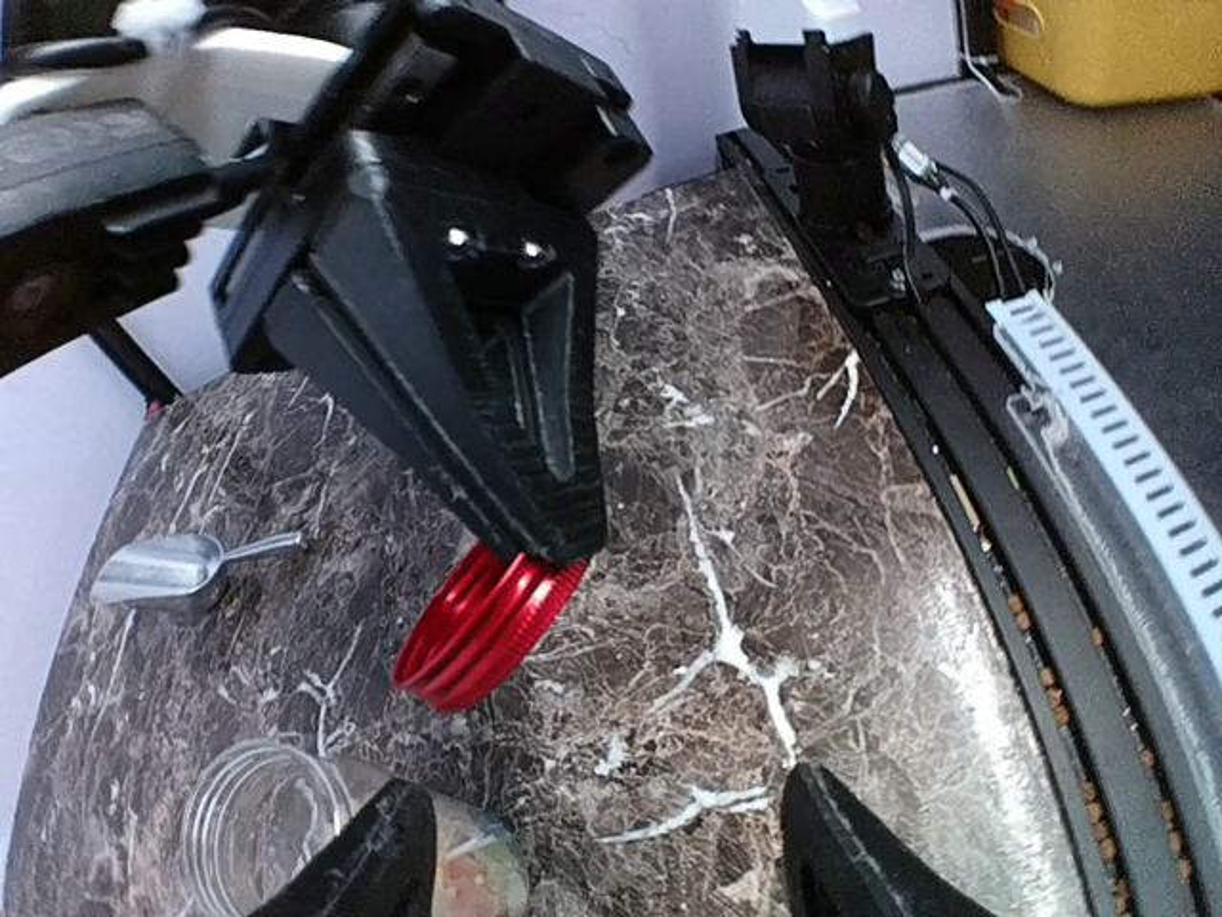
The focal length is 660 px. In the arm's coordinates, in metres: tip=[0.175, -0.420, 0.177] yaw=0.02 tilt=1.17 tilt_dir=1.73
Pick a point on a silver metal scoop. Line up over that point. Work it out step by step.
Silver metal scoop: at (176, 572)
Going straight down, the gripper lands at: (749, 878)
Error right in the image ≈ -0.347 m
Error up in the image ≈ 0.175 m
Image right, in the arm's axes = (cos(yaw), sin(yaw)) = (cos(0.02), sin(0.02)) = (1.000, 0.020)
Image up, in the arm's axes = (-sin(yaw), cos(yaw)) = (-0.020, 1.000)
Move = error right * image right + error up * image up = -0.347 * (1.000, 0.020) + 0.175 * (-0.020, 1.000) = (-0.350, 0.168) m
New position = tip + move = (0.175, -0.420) + (-0.350, 0.168) = (-0.175, -0.252) m
Distance to move = sqrt((-0.350)^2 + 0.168^2) = 0.388 m
Lined up before moving (within 0.02 m)? 0.388 >= 0.02, so no
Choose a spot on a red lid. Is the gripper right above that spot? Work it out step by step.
Red lid: at (489, 616)
Going straight down, the gripper lands at: (749, 878)
Error right in the image ≈ -0.023 m
Error up in the image ≈ 0.036 m
Image right, in the arm's axes = (cos(yaw), sin(yaw)) = (cos(0.02), sin(0.02)) = (1.000, 0.020)
Image up, in the arm's axes = (-sin(yaw), cos(yaw)) = (-0.020, 1.000)
Move = error right * image right + error up * image up = -0.023 * (1.000, 0.020) + 0.036 * (-0.020, 1.000) = (-0.024, 0.036) m
New position = tip + move = (0.175, -0.420) + (-0.024, 0.036) = (0.151, -0.384) m
Distance to move = sqrt((-0.024)^2 + 0.036^2) = 0.043 m
Lined up (within 0.02 m)? 0.043 >= 0.02, so no
